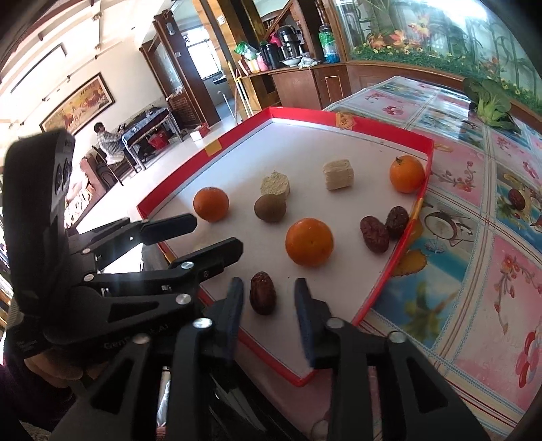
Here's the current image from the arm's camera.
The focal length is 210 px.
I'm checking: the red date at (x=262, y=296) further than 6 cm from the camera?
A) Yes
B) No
A
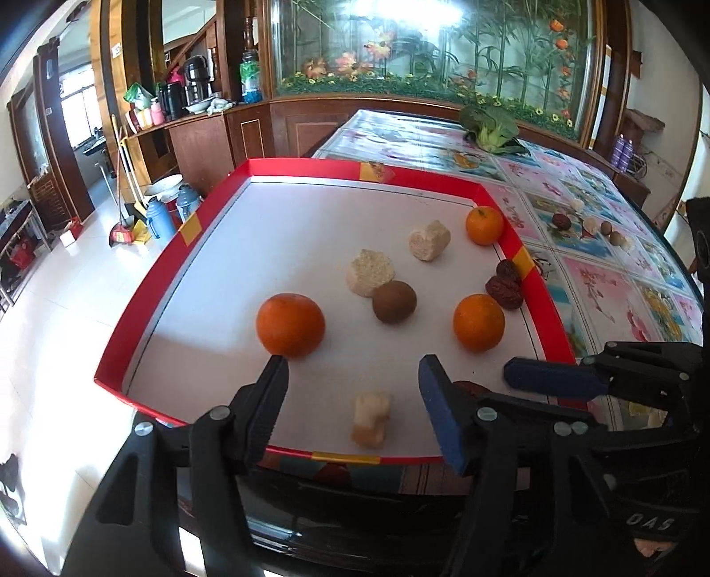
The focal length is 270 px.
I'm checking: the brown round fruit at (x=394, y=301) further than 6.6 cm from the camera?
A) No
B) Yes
B
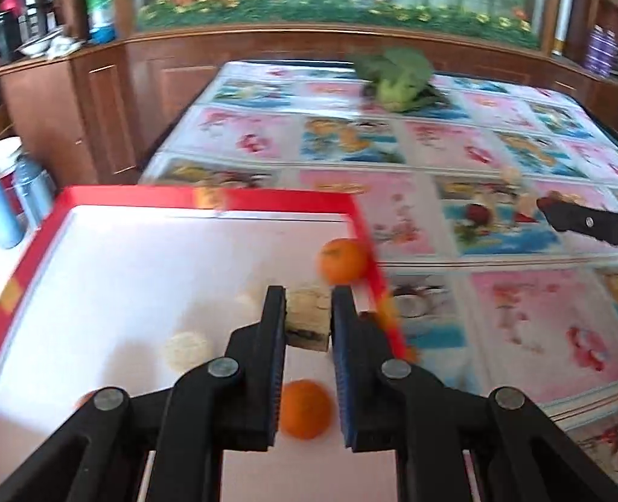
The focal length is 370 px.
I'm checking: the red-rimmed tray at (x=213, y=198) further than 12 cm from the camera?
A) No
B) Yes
B
